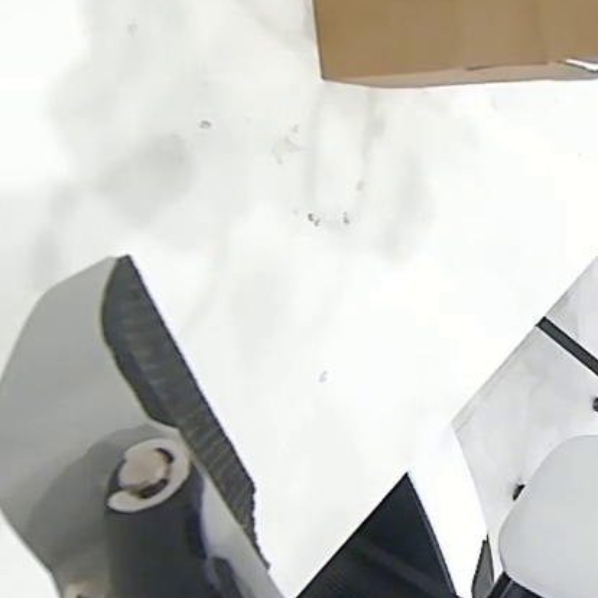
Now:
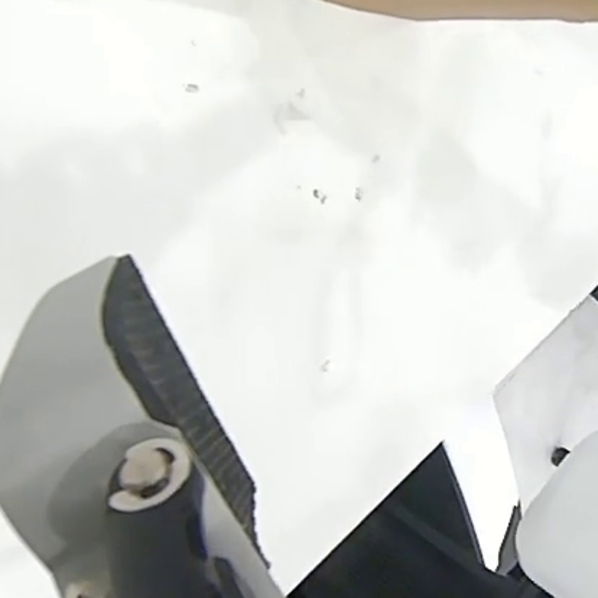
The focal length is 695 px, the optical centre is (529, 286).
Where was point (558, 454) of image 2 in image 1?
[517, 489]
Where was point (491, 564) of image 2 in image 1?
[465, 593]
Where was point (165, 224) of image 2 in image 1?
[170, 246]
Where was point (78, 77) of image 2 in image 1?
[109, 115]
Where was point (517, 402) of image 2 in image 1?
[478, 440]
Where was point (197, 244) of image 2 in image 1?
[209, 265]
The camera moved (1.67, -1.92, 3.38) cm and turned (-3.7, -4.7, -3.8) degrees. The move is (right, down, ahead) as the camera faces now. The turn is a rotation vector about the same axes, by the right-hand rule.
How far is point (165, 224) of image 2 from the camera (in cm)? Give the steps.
Same point in image 1: (170, 246)
Lens distortion: too large to triangulate
Depth by eye: about 23.6 cm
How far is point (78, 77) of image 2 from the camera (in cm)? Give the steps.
Same point in image 1: (109, 115)
Lens distortion: too large to triangulate
Depth by eye: about 20.4 cm
